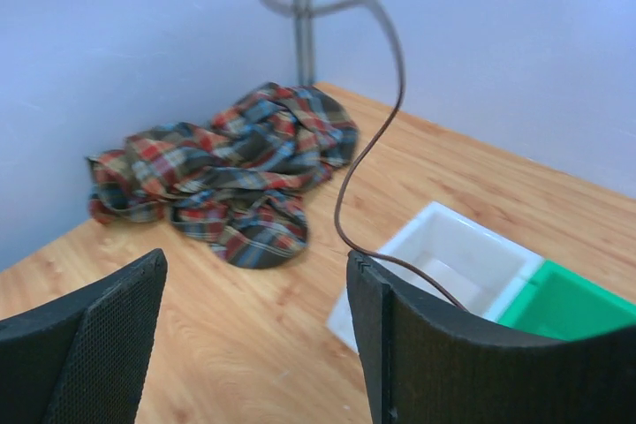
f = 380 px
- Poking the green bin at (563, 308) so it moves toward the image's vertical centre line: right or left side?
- right
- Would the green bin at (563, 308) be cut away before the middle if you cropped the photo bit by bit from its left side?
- no
